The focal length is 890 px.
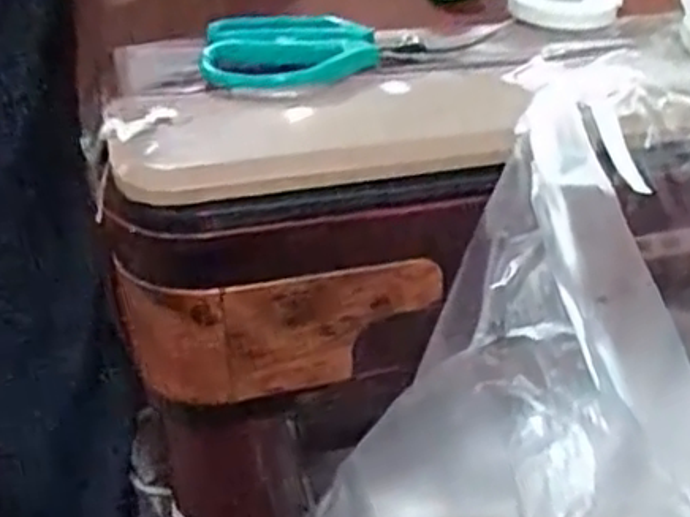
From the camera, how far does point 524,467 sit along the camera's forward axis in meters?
0.328

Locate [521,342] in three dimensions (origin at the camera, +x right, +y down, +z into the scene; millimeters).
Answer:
(69, 33, 344)

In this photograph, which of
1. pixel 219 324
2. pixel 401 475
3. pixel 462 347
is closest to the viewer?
pixel 462 347

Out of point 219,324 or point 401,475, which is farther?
point 401,475

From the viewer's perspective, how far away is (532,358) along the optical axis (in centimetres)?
34.2

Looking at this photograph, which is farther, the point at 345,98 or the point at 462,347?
the point at 345,98

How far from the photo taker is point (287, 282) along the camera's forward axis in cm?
39.0

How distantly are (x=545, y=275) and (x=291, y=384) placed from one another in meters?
0.134

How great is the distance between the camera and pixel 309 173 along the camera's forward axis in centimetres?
37.7

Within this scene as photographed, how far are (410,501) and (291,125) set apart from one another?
0.621 feet

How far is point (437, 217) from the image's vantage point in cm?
39.0

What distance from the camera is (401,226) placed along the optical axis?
1.280 ft

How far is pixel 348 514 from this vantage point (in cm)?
46.0

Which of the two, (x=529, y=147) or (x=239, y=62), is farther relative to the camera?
(x=239, y=62)

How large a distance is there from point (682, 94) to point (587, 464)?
19.2 centimetres

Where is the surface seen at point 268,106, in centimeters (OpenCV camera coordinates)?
(-3.4, -6.8, 41.0)

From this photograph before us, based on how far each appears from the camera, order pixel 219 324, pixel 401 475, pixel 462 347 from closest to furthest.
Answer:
pixel 462 347 < pixel 219 324 < pixel 401 475

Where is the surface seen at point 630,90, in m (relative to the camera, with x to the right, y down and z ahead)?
(0.134, -0.079, 0.417)

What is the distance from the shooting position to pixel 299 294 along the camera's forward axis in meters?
0.395

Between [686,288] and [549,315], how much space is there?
15.2 centimetres

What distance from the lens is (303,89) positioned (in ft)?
1.378

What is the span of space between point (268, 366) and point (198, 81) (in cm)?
13.8

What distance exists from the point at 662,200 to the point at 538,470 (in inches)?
6.27
